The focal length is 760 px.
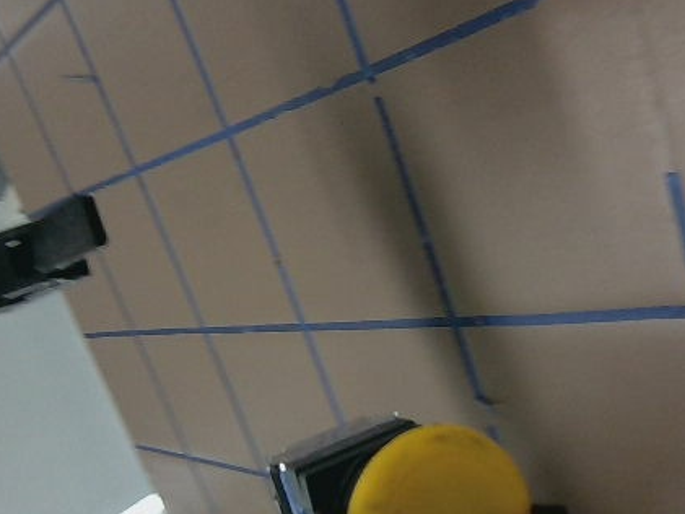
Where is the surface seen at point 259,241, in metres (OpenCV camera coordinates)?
(-0.095, -0.018, 0.882)

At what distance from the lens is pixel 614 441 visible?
0.62 m

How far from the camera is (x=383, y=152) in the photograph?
26.78 inches

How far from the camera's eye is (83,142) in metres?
1.09

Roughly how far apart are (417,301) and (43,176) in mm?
776

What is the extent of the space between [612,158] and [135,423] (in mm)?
1130

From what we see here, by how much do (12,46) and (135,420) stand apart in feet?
2.22

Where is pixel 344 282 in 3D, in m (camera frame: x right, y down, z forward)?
(0.002, 0.027, 0.801)

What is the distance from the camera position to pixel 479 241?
64.1 centimetres

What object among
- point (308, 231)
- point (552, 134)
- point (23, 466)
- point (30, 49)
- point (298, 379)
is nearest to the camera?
point (552, 134)

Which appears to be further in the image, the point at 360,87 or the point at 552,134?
the point at 360,87

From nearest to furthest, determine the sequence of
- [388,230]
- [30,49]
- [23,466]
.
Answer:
[388,230]
[30,49]
[23,466]

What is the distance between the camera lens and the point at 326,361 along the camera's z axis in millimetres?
887

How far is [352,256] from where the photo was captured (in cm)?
77.4

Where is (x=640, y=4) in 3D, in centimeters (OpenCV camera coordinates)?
(18.5, -15.8, 46.7)

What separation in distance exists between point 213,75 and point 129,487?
1199 mm

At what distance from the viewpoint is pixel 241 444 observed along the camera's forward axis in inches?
44.61

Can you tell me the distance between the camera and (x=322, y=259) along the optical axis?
81.0cm

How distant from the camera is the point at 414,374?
78.0cm

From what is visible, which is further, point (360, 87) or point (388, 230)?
point (388, 230)

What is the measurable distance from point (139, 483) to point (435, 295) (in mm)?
1249

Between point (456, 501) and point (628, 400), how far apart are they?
0.50 meters

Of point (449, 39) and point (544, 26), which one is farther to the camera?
point (449, 39)
